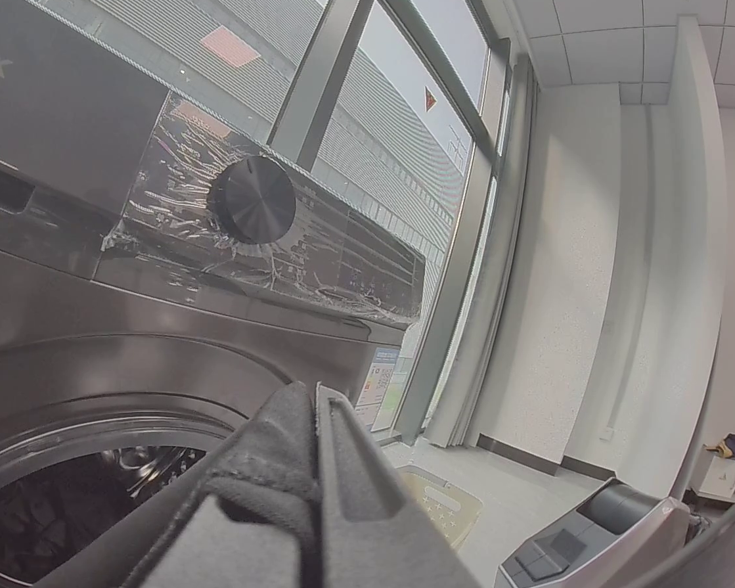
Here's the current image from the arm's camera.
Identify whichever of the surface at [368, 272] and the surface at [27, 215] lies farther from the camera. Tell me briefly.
the surface at [368, 272]

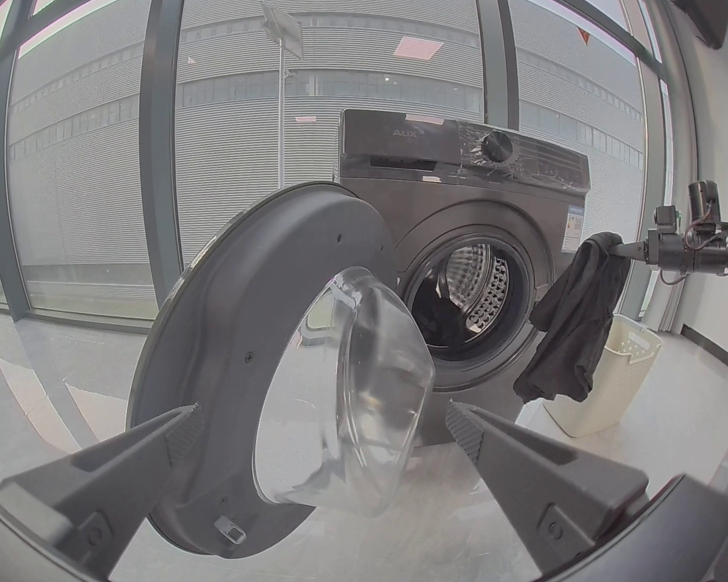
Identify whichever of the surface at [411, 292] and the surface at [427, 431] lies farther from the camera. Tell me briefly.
the surface at [427, 431]

